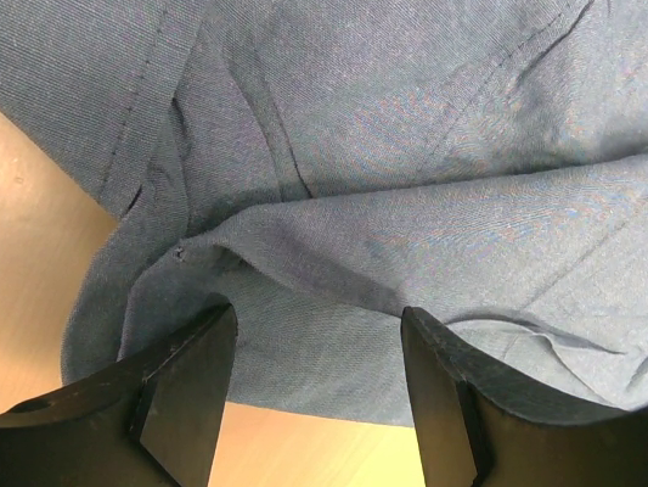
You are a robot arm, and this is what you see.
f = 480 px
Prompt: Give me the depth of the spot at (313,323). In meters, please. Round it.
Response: About 0.16 m.

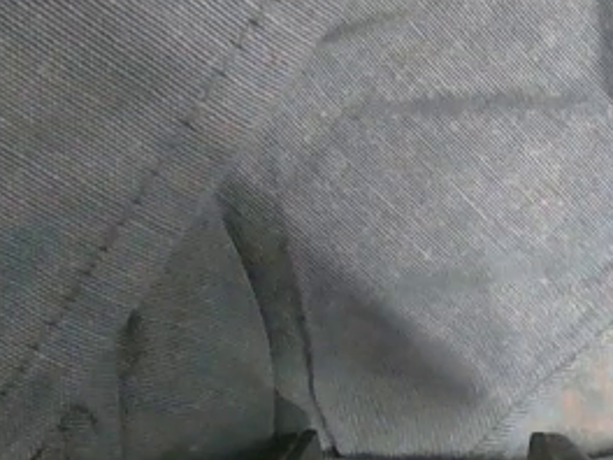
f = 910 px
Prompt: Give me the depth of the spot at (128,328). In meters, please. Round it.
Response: About 0.12 m.

